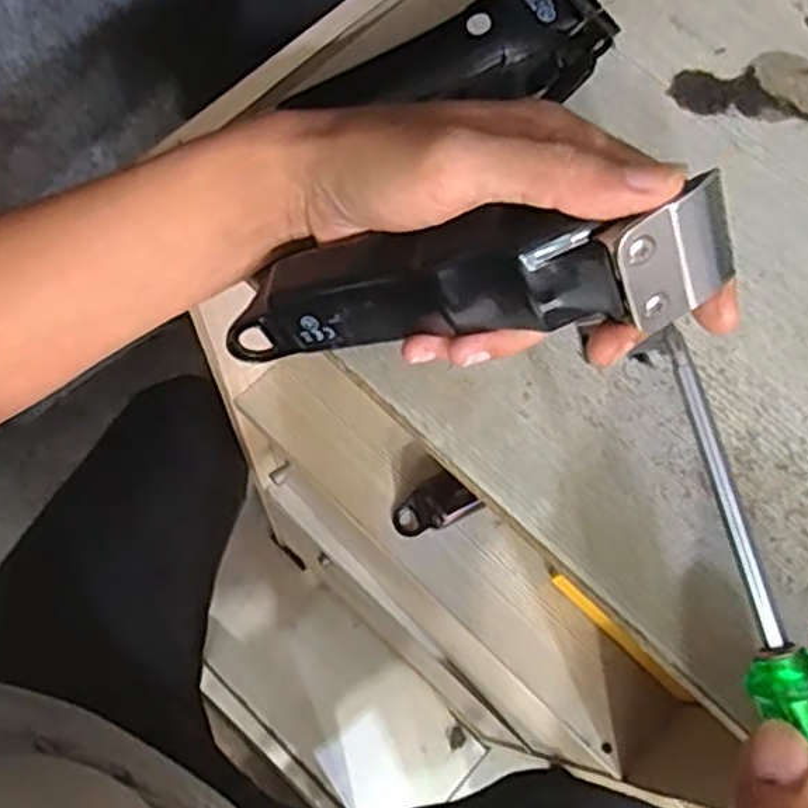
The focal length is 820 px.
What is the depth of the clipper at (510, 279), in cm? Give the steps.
Edge pixels: (227, 336), (734, 253)
Real size ≈ 18.1 cm
Apparent size = √((734 - 227)² + (336 - 253)²) = 514 px
Depth = focal length × real size / apparent size = 820 × 18.1 / 514 = 28.9 cm
